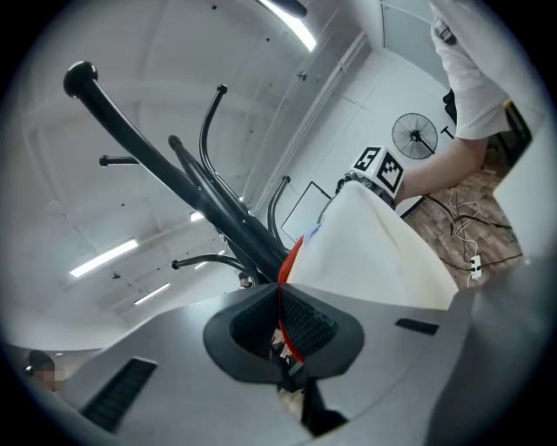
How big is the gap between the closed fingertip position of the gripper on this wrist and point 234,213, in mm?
114

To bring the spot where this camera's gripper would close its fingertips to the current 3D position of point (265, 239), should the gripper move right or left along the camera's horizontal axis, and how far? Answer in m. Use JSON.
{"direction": "left", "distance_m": 0.023}

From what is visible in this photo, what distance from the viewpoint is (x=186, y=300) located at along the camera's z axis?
3.811 meters

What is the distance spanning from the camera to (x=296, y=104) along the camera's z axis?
2390 millimetres

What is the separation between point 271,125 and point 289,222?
1.793 metres

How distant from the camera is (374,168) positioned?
7.12 inches

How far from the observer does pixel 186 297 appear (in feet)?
12.743

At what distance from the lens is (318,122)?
8.369 feet

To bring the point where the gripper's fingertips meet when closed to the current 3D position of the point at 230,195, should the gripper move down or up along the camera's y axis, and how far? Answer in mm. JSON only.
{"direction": "up", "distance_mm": 91}

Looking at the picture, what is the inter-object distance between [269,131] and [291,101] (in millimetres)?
1132

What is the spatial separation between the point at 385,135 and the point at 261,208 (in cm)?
388.9

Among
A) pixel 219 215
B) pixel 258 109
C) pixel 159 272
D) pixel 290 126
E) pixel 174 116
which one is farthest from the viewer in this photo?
pixel 159 272

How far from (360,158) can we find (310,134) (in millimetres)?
3253

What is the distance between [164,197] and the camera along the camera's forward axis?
215.5 cm

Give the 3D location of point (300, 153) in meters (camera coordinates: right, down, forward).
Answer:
(0.582, -1.695, 3.076)

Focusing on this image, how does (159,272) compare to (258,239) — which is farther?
(159,272)

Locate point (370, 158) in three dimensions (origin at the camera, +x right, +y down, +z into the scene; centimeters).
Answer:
(16.8, -11.3, 19.7)

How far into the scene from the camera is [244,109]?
2166mm

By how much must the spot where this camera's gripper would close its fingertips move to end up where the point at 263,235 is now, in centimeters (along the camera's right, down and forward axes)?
(-2.7, -3.4, 6.1)

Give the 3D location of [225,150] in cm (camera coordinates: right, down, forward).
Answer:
(-115.1, -158.0, 262.1)

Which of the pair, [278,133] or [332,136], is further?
[278,133]

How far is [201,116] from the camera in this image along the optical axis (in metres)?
1.736

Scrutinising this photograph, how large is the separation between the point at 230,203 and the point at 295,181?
3.451 metres

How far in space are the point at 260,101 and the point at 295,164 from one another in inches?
66.90

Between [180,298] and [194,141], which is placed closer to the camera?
[194,141]

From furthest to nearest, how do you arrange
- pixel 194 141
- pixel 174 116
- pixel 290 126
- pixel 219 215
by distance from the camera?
pixel 290 126 > pixel 194 141 > pixel 174 116 > pixel 219 215

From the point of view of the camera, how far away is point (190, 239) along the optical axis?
3.598 m
